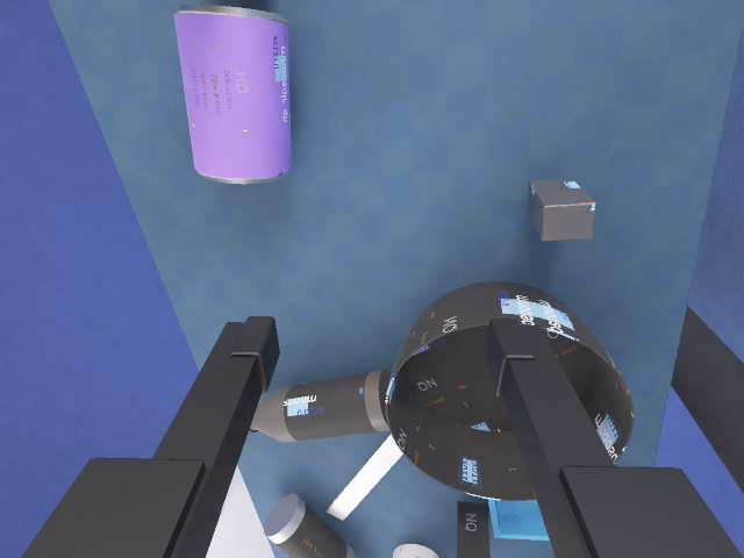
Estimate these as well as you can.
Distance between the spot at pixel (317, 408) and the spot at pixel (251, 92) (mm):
292 millimetres
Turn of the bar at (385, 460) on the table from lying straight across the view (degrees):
62 degrees
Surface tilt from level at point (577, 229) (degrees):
0 degrees
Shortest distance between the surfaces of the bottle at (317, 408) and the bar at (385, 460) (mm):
28 millimetres
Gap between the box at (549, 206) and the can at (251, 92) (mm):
188 millimetres
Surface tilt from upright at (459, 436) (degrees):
9 degrees
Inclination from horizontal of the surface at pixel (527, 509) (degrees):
2 degrees
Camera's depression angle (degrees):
61 degrees
